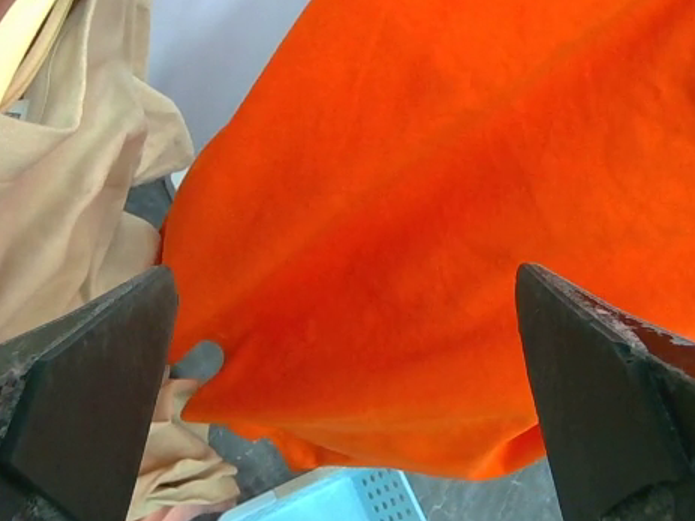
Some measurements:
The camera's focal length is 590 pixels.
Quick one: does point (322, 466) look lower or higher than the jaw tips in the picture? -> Lower.
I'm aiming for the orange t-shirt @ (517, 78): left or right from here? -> Right.
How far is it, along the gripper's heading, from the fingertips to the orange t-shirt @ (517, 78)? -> 4.9 inches.
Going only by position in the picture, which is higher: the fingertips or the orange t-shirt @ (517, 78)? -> The orange t-shirt @ (517, 78).
